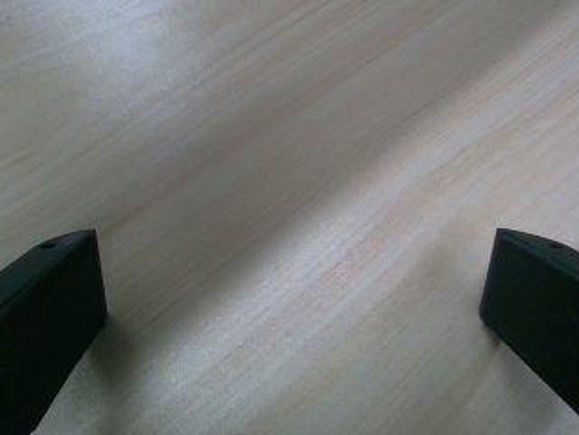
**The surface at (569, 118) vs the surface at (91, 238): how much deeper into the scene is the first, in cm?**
It's 8.0cm farther away.

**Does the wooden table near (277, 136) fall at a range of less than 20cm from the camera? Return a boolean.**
true

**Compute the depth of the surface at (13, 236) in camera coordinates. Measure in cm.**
12.0cm.

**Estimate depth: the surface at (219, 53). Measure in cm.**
Looks like 16.6cm.

